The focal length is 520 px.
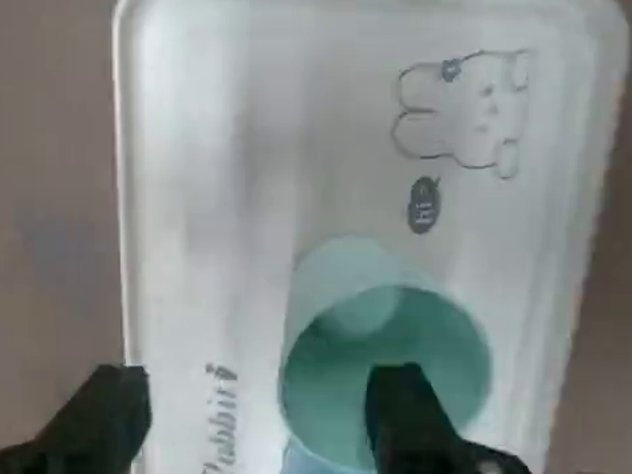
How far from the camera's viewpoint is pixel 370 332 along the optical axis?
0.859ft

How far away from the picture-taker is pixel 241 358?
263mm

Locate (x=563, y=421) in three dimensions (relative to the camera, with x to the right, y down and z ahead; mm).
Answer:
(139, 103, 299)

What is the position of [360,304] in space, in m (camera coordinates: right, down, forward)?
(0.022, 0.033, 0.258)

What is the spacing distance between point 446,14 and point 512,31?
31 millimetres

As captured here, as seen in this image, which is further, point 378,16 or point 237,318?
point 237,318

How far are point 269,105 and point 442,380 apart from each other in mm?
137

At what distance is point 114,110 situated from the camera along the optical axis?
221mm

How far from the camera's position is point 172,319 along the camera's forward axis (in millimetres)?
252

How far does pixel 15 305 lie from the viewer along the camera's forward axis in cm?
24.3

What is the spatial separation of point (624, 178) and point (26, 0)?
286 millimetres

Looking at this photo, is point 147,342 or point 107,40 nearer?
point 107,40

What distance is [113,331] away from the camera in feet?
0.829

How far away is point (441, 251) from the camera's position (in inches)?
10.16

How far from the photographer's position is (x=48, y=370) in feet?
0.837

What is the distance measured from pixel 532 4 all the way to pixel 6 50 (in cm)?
22.7

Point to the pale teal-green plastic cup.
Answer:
[379,356]
